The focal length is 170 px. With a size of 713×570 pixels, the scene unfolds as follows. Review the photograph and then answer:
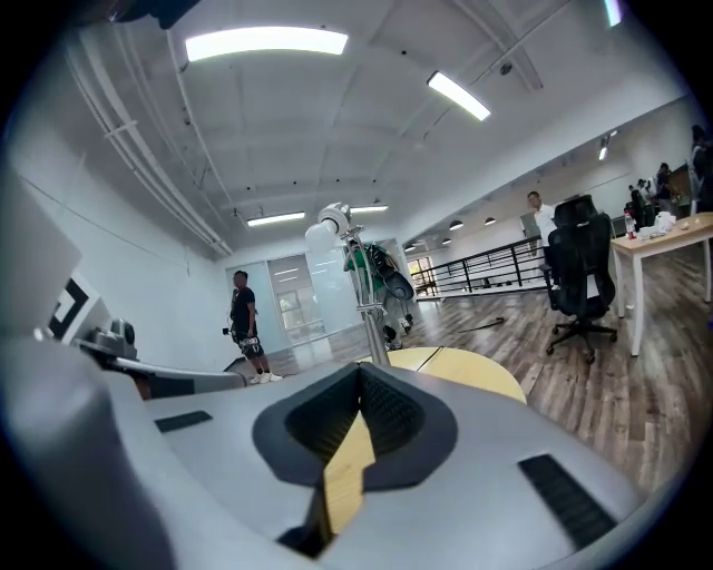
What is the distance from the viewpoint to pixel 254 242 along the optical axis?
417.5 centimetres

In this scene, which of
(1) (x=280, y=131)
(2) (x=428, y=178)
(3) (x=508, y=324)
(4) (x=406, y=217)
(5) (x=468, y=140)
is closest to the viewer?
(3) (x=508, y=324)

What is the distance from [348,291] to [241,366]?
336.9 centimetres

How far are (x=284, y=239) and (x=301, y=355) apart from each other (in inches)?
122.89

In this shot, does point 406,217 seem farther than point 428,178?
Yes

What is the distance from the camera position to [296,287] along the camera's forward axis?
4.458 m

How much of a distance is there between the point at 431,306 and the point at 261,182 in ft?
16.919

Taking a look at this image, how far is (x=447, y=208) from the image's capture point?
12.344ft

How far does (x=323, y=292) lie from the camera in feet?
15.271

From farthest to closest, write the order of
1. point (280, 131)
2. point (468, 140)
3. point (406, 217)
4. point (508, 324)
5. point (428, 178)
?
point (406, 217) → point (428, 178) → point (468, 140) → point (280, 131) → point (508, 324)

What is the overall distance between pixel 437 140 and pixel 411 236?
2.876 m

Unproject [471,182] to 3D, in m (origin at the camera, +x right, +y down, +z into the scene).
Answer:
(2.510, -2.183, 2.967)

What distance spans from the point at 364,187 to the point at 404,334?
393.9 cm

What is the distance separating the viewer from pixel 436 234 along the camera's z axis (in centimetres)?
543.9

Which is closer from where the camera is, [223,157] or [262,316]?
[223,157]

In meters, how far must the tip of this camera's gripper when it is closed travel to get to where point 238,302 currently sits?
2.759

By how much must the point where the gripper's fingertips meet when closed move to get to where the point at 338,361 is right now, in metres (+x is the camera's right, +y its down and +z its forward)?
(-0.303, 1.221, 2.394)

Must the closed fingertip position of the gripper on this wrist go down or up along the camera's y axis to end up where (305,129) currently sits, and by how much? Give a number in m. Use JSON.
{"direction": "up", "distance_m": 2.657}

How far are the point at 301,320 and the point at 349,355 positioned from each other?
225.4cm

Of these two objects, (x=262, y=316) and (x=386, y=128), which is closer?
(x=386, y=128)

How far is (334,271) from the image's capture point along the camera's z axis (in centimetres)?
485.1

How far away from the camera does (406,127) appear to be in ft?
8.538

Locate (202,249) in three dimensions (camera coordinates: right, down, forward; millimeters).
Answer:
(-3656, -731, 3085)

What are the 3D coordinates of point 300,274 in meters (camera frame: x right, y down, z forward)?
(-1.603, -0.183, 4.539)

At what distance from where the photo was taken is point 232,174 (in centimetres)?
257.8

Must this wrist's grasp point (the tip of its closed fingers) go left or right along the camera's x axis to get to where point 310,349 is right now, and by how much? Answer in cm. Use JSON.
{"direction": "left", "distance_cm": 107.0}

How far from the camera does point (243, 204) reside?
127.84 inches
